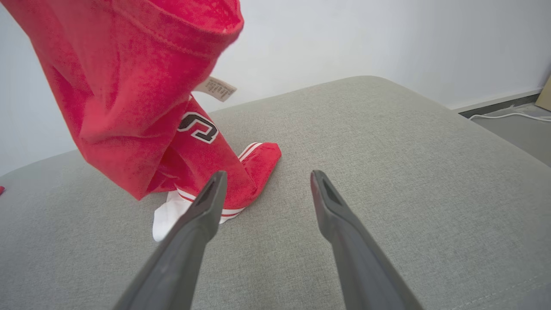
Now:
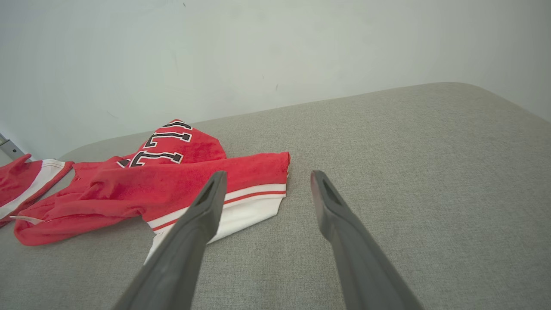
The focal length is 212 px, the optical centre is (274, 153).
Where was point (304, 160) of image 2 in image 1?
[235, 151]
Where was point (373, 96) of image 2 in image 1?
[297, 93]
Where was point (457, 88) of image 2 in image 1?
[364, 80]
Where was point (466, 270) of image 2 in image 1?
[354, 212]
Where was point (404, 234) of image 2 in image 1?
[310, 195]
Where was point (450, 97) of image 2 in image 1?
[356, 88]
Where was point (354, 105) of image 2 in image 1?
[281, 101]
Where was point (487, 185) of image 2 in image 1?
[372, 150]
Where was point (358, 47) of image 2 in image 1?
[284, 51]
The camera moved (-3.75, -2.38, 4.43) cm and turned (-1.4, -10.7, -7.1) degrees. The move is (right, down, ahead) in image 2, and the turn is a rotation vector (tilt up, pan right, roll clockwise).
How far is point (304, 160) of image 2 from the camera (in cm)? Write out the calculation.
Same point in image 1: (235, 151)
Lens distortion: small
Without the rotation = (235, 151) rotated by (1.4, 10.7, 7.1) degrees = (276, 144)
Parallax in x = 276 - 304 = -28 px
Pixels from centre = 276 - 274 = 2 px
Depth = (focal length · move right - pixels from centre · move ahead) / parallax = (212 · (-3.75) - 2 · 4.43) / (-28) = (-795 - 8.86) / (-28) = -803.86 / (-28) = 28.7 cm
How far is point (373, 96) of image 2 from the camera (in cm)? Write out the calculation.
Same point in image 1: (297, 93)
Lens distortion: small
Without the rotation = (297, 93) rotated by (1.4, 10.7, 7.1) degrees = (347, 91)
Parallax in x = 347 - 373 = -26 px
Pixels from centre = 347 - 274 = 73 px
Depth = (focal length · move right - pixels from centre · move ahead) / parallax = (212 · (-3.75) - 73 · 4.43) / (-26) = (-795 - 323.39) / (-26) = -1118.39 / (-26) = 43.0 cm
